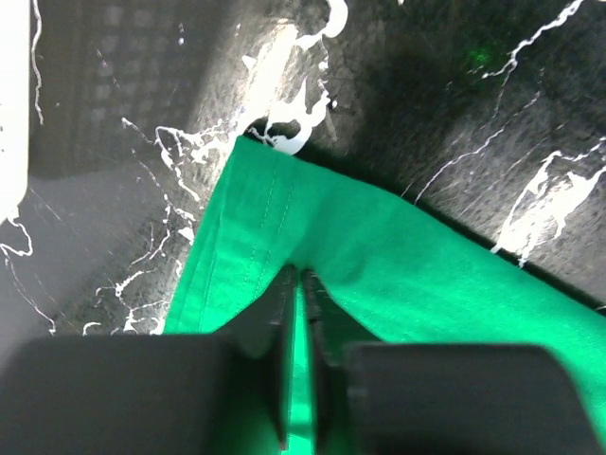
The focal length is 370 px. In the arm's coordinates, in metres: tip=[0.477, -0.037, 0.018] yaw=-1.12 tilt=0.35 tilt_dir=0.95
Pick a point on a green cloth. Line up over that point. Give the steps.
Green cloth: pixel (411, 279)
Spot straight below the gripper: (301, 271)
Offset right in the image ~ 0.043 m
Offset up in the image ~ 0.007 m, ignoring height (the point only appears below the landing spot because of the viewpoint)
Image right, in the arm's axes = (cos(yaw), sin(yaw)) = (cos(-1.12), sin(-1.12)) = (0.436, -0.900)
Image up, in the arm's axes = (-sin(yaw), cos(yaw)) = (0.900, 0.436)
Move = offset right * image right + offset up * image up = 0.043 * (0.436, -0.900) + 0.007 * (0.900, 0.436) = (0.025, -0.036) m
New position = tip + move = (0.477, -0.037) + (0.025, -0.036) = (0.502, -0.073) m
Distance to move = sqrt(0.025**2 + (-0.036)**2) = 0.044 m
Lined up before the move (within 0.02 m)? 0.044 >= 0.02, so no
